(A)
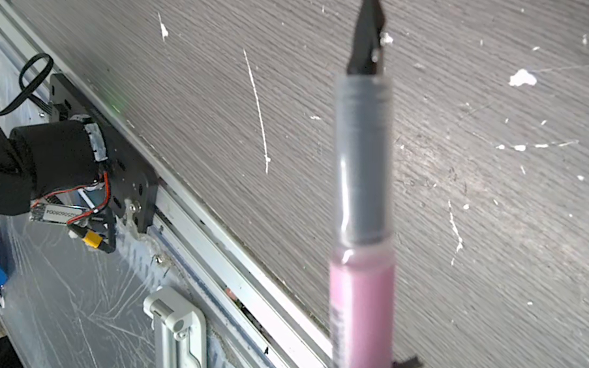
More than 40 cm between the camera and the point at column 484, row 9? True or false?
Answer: False
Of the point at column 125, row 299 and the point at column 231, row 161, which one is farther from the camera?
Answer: The point at column 125, row 299
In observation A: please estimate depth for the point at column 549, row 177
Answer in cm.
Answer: 17.4 cm
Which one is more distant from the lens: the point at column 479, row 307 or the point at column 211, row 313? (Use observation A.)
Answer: The point at column 211, row 313
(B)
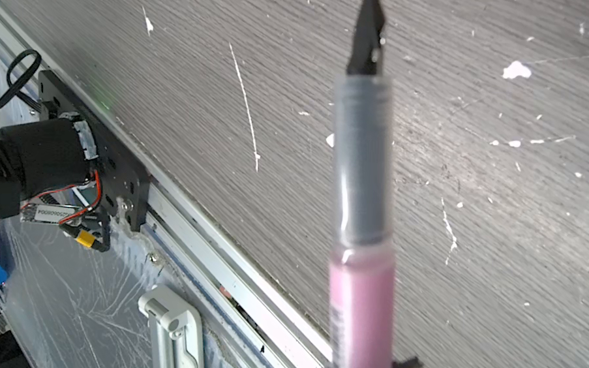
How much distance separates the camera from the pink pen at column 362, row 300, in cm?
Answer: 7.6 cm
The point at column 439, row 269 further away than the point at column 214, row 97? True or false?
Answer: False
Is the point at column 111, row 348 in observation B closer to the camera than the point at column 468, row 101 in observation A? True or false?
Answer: False
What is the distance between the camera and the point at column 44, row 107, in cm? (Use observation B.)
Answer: 48.4 cm
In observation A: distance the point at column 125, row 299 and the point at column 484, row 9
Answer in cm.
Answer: 44.7 cm
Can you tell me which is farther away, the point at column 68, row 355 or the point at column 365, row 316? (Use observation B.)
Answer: The point at column 68, row 355
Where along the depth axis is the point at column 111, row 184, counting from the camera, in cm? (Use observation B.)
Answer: 43.2 cm
